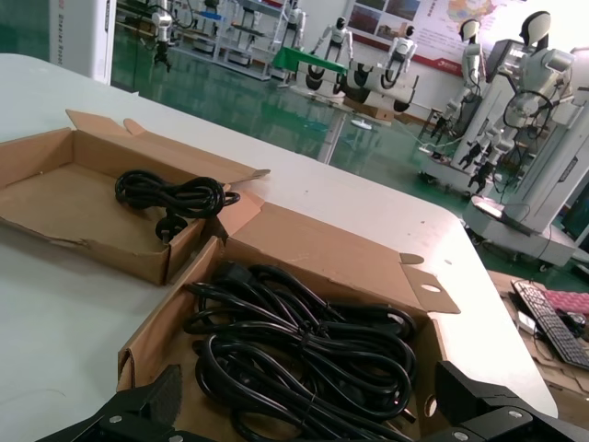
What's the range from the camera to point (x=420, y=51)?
4.11m.
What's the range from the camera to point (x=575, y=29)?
3.02m.
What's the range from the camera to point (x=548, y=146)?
1.84m.
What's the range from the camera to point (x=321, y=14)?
4.14m.
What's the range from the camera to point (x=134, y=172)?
0.47m.
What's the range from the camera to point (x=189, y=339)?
0.32m.
